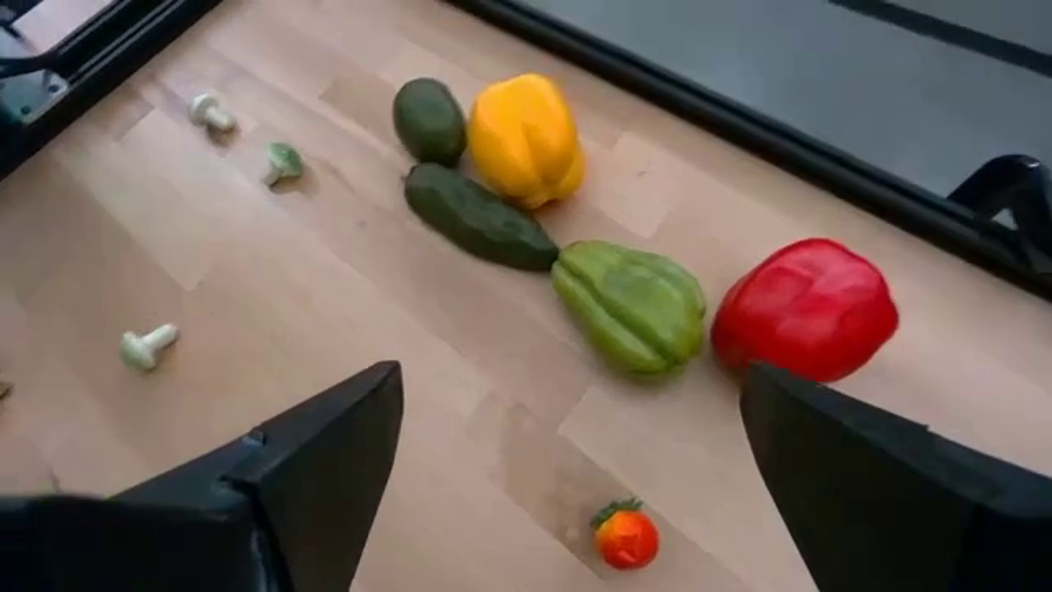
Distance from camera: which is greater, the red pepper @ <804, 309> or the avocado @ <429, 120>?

the avocado

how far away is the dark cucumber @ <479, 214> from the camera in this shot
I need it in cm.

about 36.6cm

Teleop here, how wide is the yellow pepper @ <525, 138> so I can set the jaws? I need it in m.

about 0.073m

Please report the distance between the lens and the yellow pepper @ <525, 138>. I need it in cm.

about 34.1cm

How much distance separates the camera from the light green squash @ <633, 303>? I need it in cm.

about 29.8cm

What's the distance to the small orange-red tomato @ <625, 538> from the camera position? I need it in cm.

about 27.6cm

